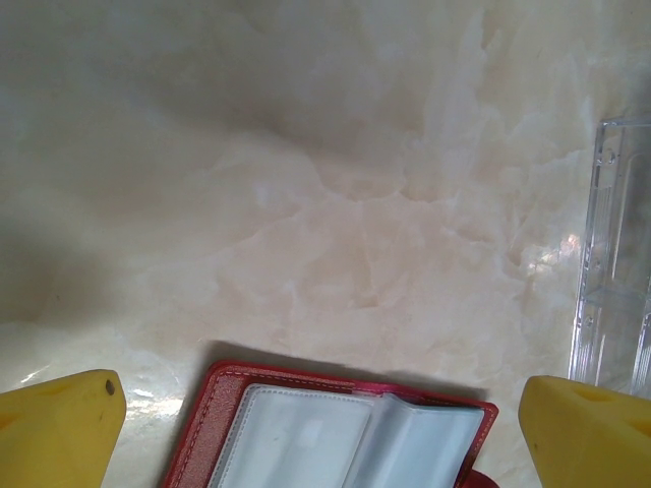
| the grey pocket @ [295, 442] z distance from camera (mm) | 154 |
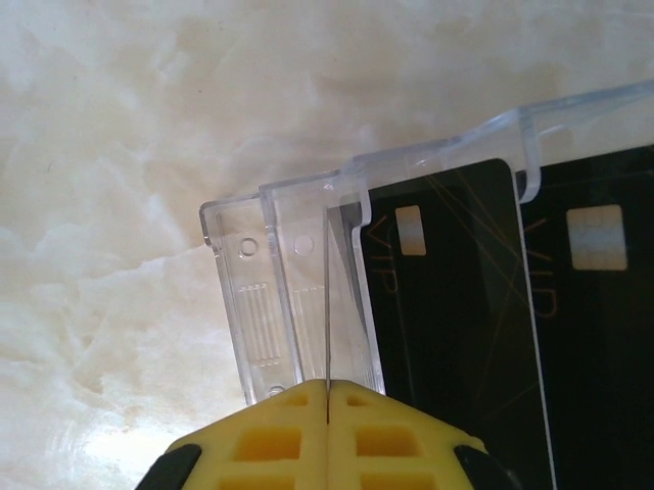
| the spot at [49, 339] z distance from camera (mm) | 167 |
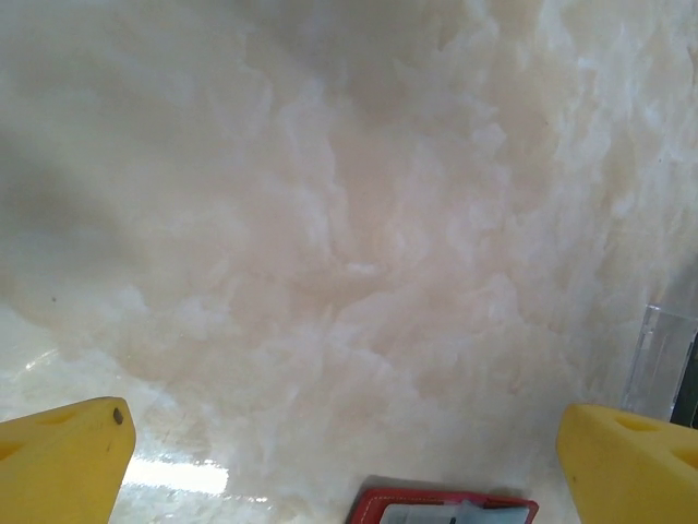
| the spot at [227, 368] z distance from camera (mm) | 151 |
